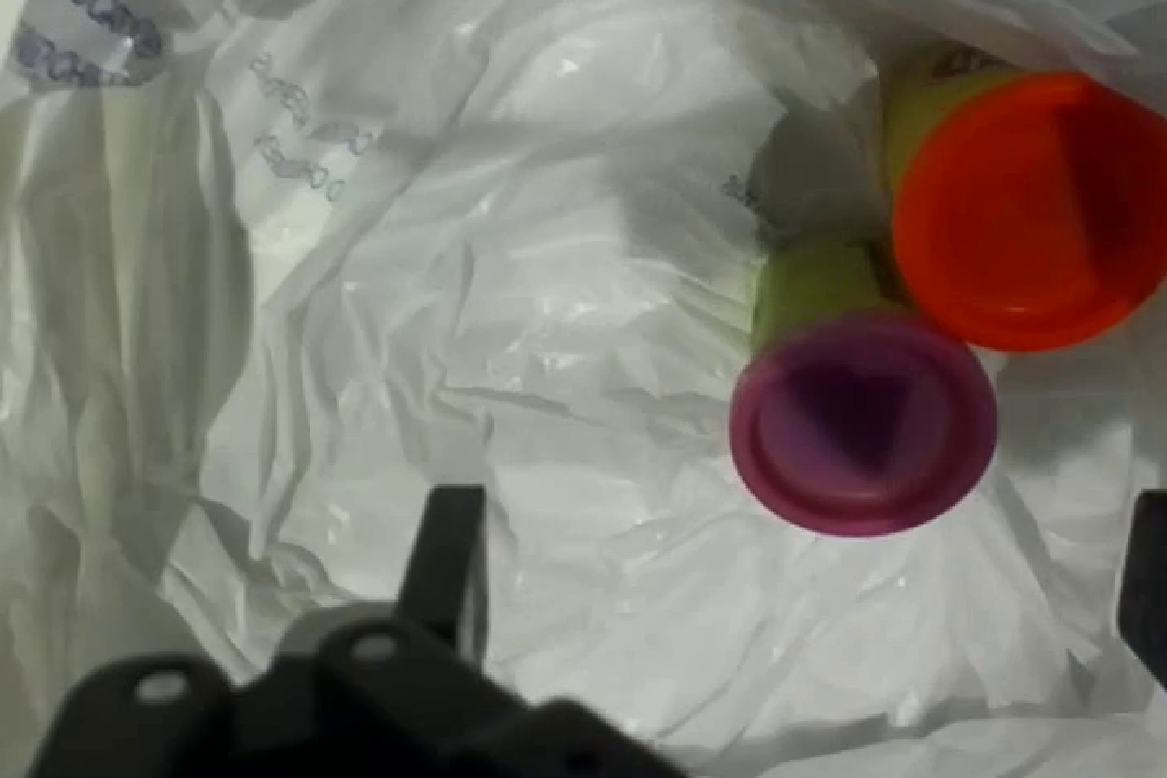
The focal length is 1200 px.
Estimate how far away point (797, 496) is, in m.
0.242
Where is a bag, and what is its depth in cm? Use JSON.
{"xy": [460, 30], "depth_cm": 23.8}
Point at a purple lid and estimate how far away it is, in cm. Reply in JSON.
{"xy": [866, 418], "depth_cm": 23.4}
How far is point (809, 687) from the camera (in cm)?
33.2
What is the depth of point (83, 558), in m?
0.245
